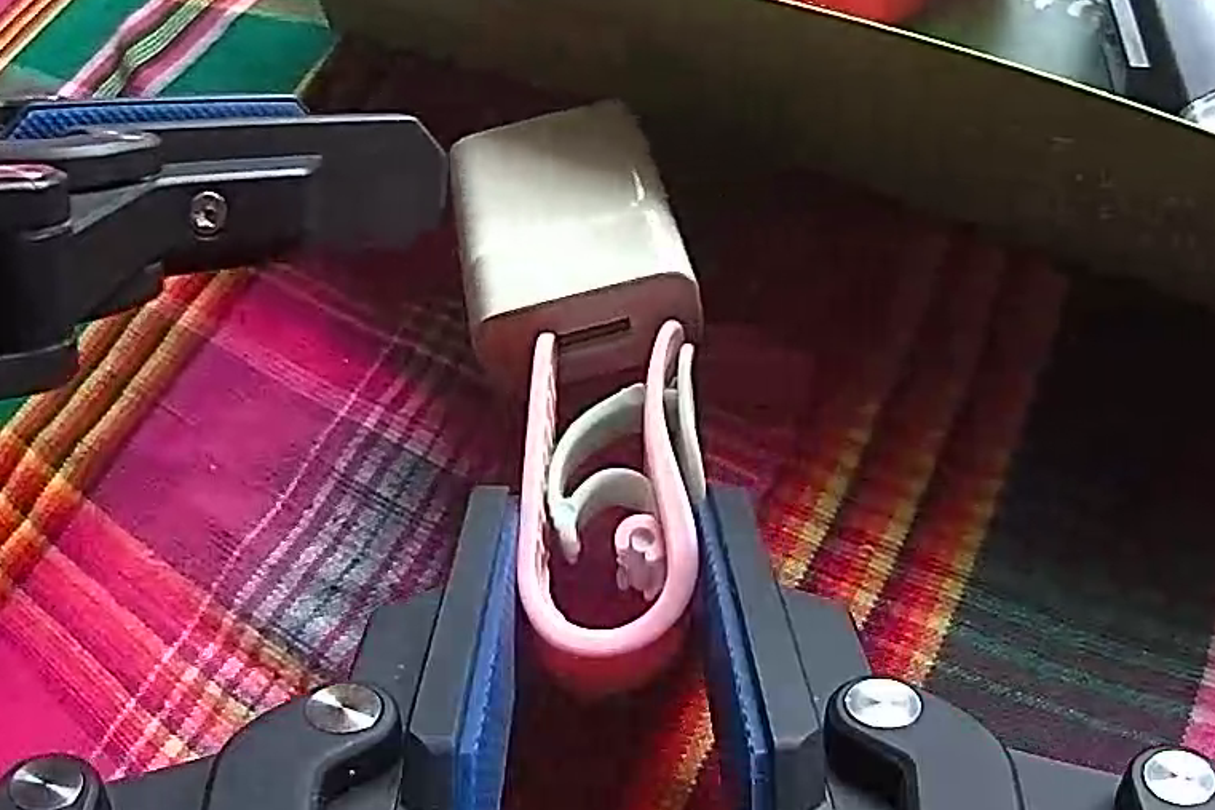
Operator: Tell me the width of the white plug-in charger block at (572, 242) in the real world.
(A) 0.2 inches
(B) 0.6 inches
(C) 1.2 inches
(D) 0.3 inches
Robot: C
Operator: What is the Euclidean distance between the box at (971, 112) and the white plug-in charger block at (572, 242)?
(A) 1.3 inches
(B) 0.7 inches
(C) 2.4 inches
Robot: C
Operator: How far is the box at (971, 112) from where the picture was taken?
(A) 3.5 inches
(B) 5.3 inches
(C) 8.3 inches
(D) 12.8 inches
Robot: B
